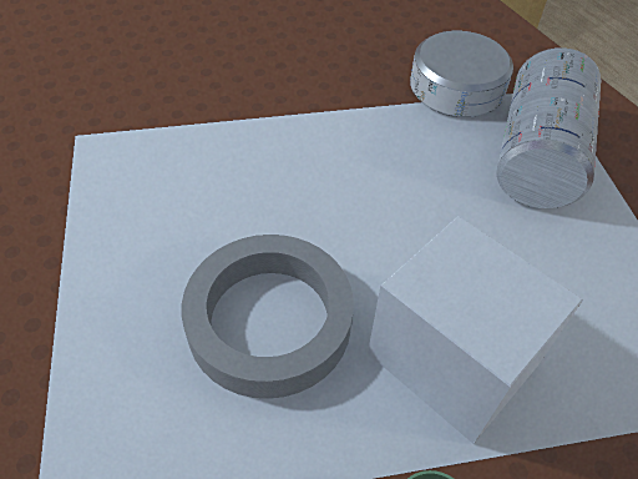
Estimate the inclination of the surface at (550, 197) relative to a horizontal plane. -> 90 deg
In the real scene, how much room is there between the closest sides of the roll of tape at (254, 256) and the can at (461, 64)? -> 19.4 centimetres
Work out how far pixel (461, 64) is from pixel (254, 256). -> 25.5 centimetres
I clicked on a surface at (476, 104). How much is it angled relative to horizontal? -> 90 deg
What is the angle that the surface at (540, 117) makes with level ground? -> 26 deg
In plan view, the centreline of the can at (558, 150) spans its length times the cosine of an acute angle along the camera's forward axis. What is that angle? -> 17 deg
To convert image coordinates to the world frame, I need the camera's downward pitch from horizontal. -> 52 deg
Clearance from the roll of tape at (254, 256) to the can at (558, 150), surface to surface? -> 14.5 centimetres
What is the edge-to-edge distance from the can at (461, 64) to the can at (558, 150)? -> 0.5 centimetres
